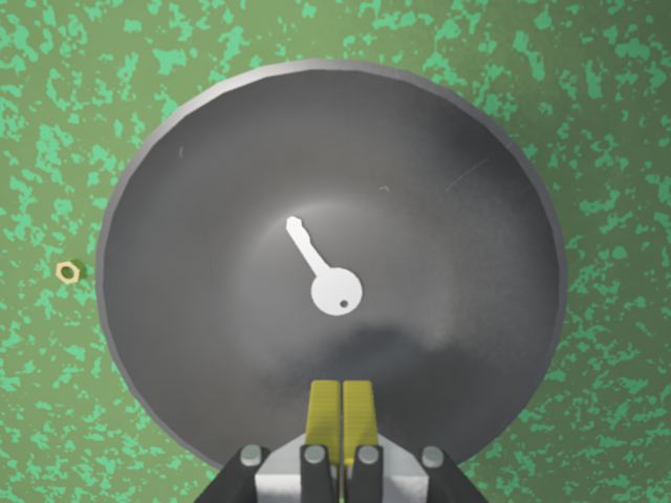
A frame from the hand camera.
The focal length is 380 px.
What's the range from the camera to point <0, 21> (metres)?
Approximately 0.144 m

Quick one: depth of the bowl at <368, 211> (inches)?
Approximately 6.2 in

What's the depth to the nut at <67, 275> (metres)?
Approximately 0.170 m

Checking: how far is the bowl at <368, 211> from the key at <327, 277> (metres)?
Approximately 0.033 m

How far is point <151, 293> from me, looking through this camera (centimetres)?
Approximately 15.2 cm

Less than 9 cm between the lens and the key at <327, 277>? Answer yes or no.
No

